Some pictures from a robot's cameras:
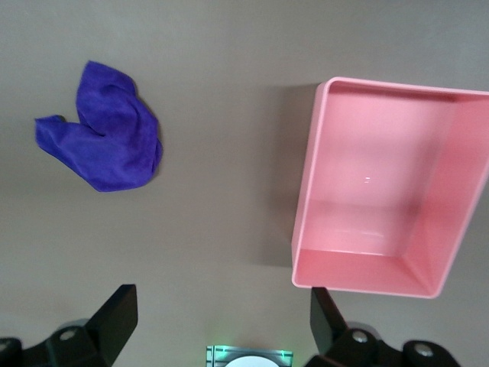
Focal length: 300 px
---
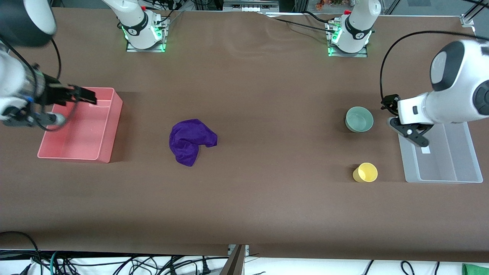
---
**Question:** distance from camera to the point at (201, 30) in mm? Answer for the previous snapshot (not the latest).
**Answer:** 437 millimeters.

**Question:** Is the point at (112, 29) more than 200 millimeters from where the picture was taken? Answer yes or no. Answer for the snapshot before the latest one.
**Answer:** Yes.

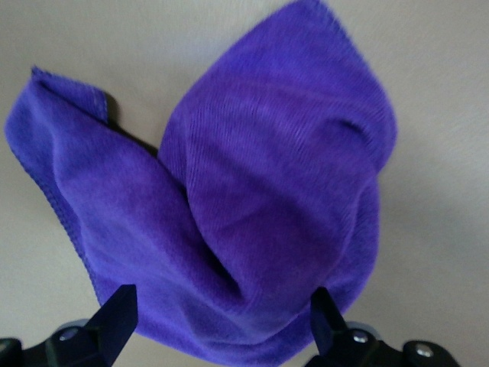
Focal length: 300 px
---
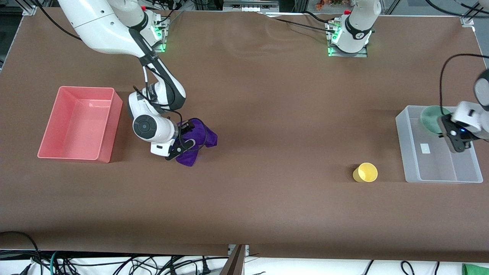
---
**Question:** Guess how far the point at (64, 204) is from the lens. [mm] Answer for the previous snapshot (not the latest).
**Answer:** 171 millimeters.

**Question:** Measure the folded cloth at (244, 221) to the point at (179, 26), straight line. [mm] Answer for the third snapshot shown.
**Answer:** 96 millimeters.

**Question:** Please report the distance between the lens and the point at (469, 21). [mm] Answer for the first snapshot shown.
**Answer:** 423 millimeters.

